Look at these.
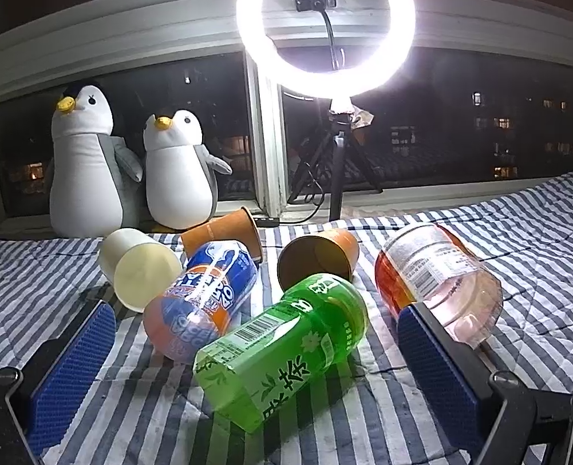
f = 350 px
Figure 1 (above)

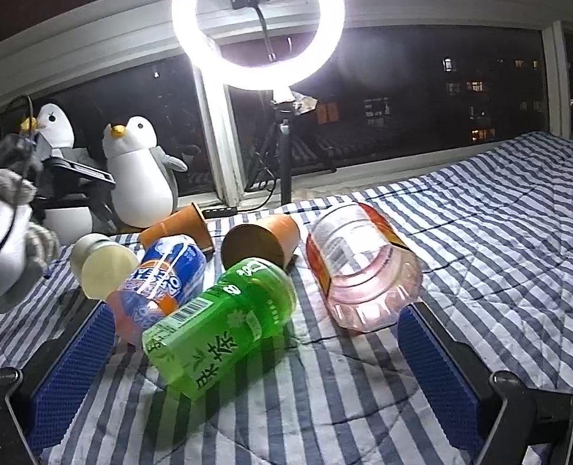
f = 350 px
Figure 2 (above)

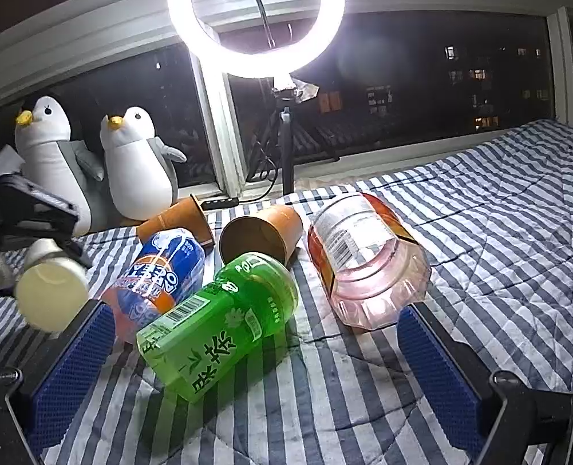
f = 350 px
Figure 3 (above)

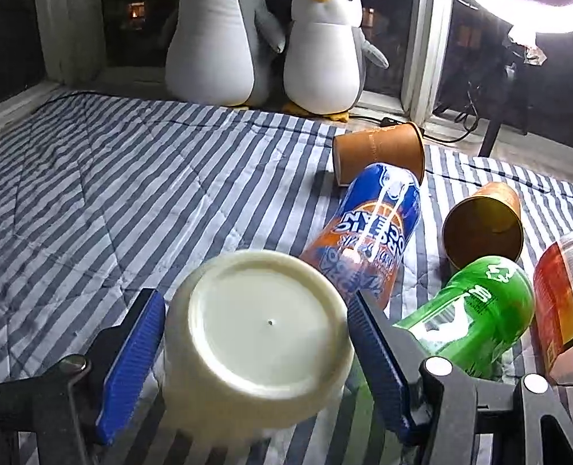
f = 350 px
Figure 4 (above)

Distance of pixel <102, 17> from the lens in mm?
602
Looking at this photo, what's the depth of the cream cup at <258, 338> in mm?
114
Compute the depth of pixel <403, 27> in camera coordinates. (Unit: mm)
490
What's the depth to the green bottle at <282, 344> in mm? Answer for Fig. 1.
205
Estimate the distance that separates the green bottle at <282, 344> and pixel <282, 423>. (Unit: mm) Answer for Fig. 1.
56
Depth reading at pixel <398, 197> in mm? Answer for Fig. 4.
257
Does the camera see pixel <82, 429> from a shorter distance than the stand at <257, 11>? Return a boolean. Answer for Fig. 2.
True
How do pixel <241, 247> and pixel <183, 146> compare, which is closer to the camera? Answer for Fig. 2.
pixel <241, 247>
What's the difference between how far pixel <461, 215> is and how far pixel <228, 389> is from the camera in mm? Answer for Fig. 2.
199
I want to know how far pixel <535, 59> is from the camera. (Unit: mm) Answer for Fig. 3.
644
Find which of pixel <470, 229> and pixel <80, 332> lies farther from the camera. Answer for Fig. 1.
pixel <470, 229>
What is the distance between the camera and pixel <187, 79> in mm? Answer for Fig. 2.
630
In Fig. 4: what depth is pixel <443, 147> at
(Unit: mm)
443
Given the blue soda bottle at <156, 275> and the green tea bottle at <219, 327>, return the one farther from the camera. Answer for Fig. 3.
blue soda bottle
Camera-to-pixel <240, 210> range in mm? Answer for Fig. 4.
330
